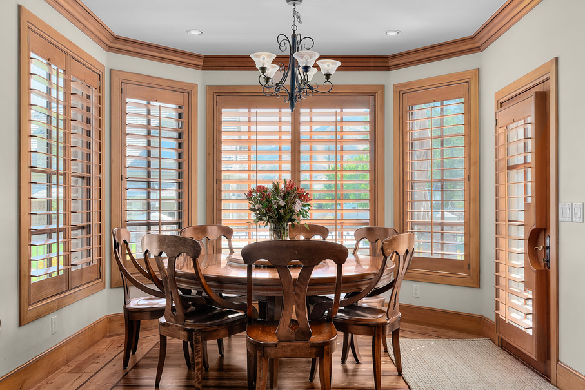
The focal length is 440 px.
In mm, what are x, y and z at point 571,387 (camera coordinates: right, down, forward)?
(1715, 1181, 2694)

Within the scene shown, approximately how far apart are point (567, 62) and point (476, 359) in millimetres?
2212

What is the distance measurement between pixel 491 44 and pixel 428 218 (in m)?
1.71

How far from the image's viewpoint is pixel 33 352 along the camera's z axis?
2951 mm

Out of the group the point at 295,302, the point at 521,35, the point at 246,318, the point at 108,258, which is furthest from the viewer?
the point at 108,258

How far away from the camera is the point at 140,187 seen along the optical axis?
436 cm

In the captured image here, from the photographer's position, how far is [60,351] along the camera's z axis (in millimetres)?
3276

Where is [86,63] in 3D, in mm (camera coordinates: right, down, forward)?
(-1767, -1129, 3818)

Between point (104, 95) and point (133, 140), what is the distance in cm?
49

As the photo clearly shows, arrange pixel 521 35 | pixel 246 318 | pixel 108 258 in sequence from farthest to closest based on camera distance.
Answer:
pixel 108 258
pixel 521 35
pixel 246 318

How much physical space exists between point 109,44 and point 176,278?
2620 millimetres

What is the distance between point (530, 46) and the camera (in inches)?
130

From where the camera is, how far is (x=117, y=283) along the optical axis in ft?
13.7

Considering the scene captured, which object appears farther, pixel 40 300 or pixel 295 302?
pixel 40 300

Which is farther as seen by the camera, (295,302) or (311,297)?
(311,297)

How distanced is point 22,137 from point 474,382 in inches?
133

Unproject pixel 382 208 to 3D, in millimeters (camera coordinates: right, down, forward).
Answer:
(971, 147, 4746)

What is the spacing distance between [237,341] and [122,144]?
215cm

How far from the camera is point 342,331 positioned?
2883mm

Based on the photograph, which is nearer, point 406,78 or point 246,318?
point 246,318

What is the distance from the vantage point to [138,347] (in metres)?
3.75

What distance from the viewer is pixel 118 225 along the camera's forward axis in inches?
166

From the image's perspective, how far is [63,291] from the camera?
336cm
